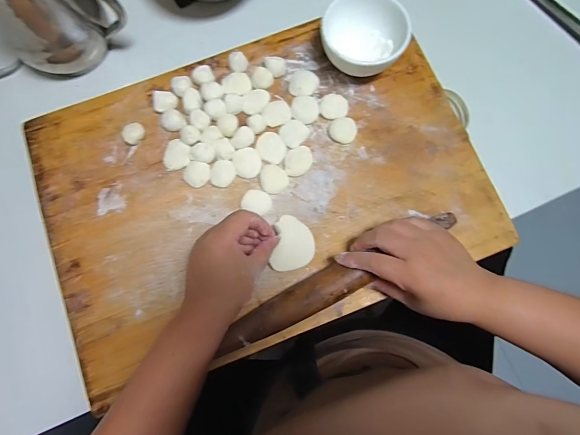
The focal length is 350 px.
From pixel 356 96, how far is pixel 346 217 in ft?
0.498

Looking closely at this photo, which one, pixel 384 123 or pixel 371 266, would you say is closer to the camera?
pixel 371 266

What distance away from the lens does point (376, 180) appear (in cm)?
41.6

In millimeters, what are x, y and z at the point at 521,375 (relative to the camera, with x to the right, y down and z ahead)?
(392, 266, 597)

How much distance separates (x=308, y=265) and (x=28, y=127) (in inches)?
14.92

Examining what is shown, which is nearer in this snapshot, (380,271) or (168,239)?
(380,271)

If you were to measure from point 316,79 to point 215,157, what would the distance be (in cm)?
15.9

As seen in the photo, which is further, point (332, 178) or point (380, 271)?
point (332, 178)

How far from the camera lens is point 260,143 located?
0.417 meters

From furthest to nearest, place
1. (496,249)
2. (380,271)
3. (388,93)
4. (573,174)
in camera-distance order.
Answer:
(573,174)
(388,93)
(496,249)
(380,271)

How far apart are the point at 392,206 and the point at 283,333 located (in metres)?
0.188

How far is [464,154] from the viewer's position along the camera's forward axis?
41.8 centimetres

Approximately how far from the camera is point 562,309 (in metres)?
0.326

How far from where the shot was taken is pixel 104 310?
0.386 meters

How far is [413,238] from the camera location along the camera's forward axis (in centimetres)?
33.4

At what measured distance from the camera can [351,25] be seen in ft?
1.414

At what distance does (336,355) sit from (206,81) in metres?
0.363

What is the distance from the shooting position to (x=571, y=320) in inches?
12.70

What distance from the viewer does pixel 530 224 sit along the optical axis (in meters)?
1.558

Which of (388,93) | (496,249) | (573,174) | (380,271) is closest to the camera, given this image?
(380,271)

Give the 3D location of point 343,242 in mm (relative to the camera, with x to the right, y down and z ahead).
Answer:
(60, 28, 398)

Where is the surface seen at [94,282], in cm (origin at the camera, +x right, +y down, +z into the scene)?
(-21.8, 7.3, 39.4)

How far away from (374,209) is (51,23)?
43.1 centimetres
